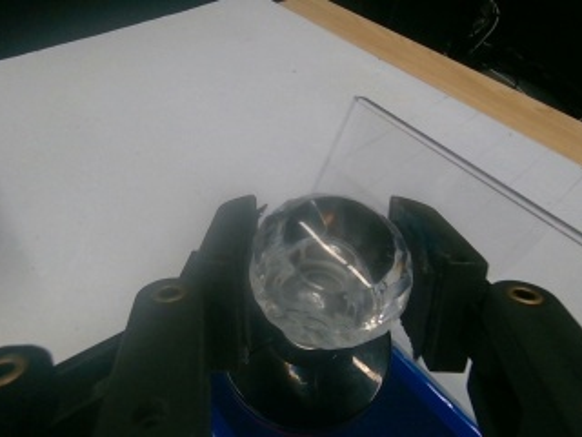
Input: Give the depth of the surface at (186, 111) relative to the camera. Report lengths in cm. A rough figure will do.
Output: 30 cm
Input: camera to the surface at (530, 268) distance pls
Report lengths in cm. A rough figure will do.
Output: 23 cm
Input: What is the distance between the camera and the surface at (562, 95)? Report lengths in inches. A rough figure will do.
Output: 61 in
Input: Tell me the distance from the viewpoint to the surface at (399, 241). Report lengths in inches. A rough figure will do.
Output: 3 in
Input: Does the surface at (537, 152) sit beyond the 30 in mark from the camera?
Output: no
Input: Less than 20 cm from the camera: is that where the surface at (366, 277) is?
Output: yes
